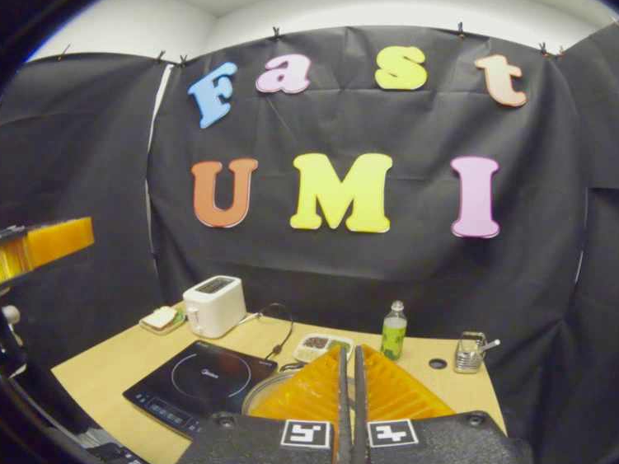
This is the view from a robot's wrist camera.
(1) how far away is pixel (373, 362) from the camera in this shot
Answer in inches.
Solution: ~4.6 inches.
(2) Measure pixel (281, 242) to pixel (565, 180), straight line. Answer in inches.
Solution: ~43.4 inches.
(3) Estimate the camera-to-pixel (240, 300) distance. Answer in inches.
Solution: ~35.1 inches.
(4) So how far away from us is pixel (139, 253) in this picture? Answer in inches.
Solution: ~40.8 inches.
